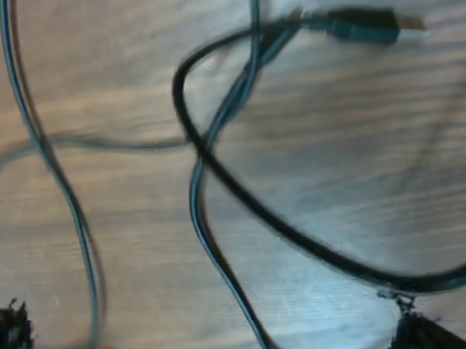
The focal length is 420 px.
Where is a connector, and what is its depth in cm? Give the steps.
Location: (366, 25)
Edges: (327, 23), (426, 29)
Apparent size = sqrt((426 - 327)**2 + (29 - 23)**2) = 99 px
True size ~ 4.2 cm
Distance from the camera = focal length * true size / apparent size = 420 * 4.2 / 99 = 17.8 cm
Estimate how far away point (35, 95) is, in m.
0.245
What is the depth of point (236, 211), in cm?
23.7
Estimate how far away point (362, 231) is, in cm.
22.2
